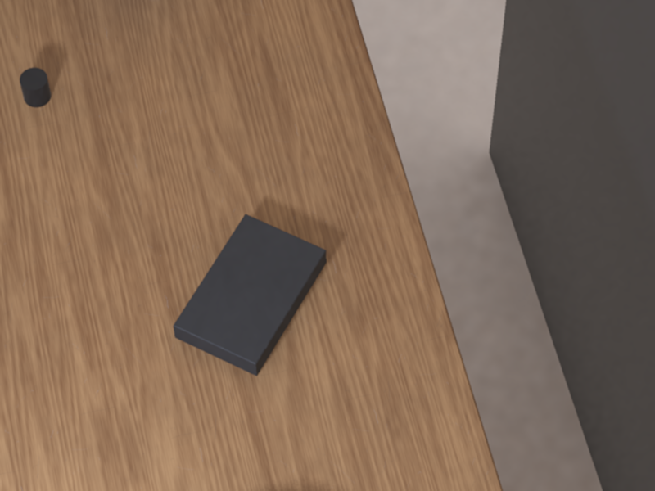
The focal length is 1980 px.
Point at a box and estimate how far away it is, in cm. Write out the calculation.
Position in the image: (250, 295)
Edge pixels: (212, 354), (287, 233)
Span in the image = √((287 - 212)² + (354 - 233)²) = 142 px
Physical span ≈ 14.3 cm
Depth = focal length · physical span / span in the image = 1980 · 14.3 / 142 = 199.4 cm
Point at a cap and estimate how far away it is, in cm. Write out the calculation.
Position in the image: (35, 87)
Edge pixels: (31, 68), (39, 106)
Span in the image = √((39 - 31)² + (106 - 68)²) = 39 px
Physical span ≈ 4.0 cm
Depth = focal length · physical span / span in the image = 1980 · 4.0 / 39 = 203.1 cm
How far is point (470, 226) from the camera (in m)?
3.012
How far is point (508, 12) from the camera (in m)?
2.758
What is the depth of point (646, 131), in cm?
220.9
